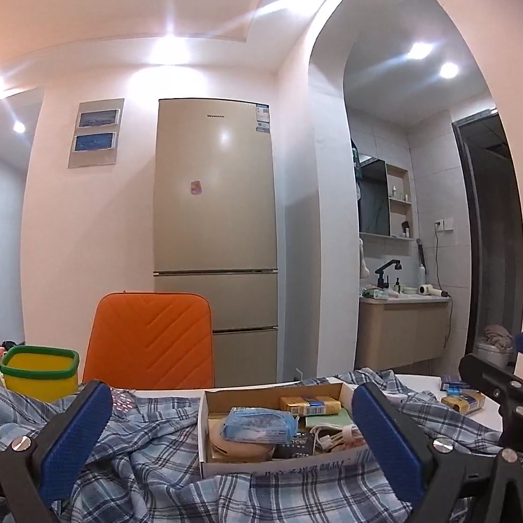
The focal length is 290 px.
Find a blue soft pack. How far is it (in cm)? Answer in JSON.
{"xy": [248, 425], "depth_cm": 29.2}
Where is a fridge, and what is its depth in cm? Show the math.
Pixel: (214, 188)
Endpoints: (154, 243), (276, 242)
Size in the image = √((276 - 154)² + (243 - 242)²) = 122 px
Physical size ≈ 51.5 cm
Depth = focal length × physical size / size in the image = 290 × 51.5 / 122 = 122.4 cm
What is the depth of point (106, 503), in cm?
21.3
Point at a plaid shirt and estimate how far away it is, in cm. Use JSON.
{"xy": [142, 515], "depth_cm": 19.6}
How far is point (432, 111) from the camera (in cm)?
148.1
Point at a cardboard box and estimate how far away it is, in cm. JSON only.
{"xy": [216, 404], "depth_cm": 43.6}
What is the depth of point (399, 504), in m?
0.20
